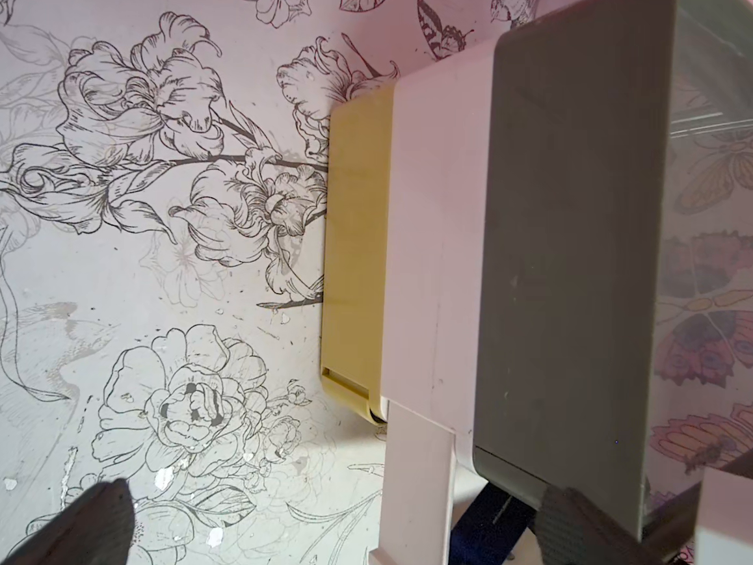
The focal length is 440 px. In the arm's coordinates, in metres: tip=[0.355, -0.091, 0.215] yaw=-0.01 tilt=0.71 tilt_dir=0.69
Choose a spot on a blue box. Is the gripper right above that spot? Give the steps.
Blue box: at (484, 528)
Going straight down, the gripper lands at: (155, 341)
Offset right in the image: about 0.138 m
Offset up in the image: about -0.088 m
Image right, in the arm's axes = (cos(yaw), sin(yaw)) = (cos(-0.01), sin(-0.01)) = (1.000, -0.010)
Image up, in the arm's axes = (-sin(yaw), cos(yaw)) = (0.010, 1.000)
Move = offset right * image right + offset up * image up = 0.138 * (1.000, -0.010) + (-0.088) * (0.010, 1.000) = (0.137, -0.089) m
Target = tip + move = (0.355, -0.091) + (0.137, -0.089) = (0.492, -0.180) m
Length of the move = sqrt(0.137^2 + (-0.089)^2) = 0.163 m
Lined up (within 0.02 m)? 0.163 >= 0.02, so no
